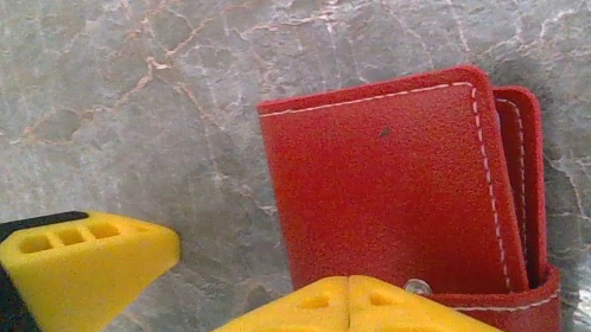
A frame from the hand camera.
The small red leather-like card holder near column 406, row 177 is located 3.1 centimetres from the end effector's fingertips.
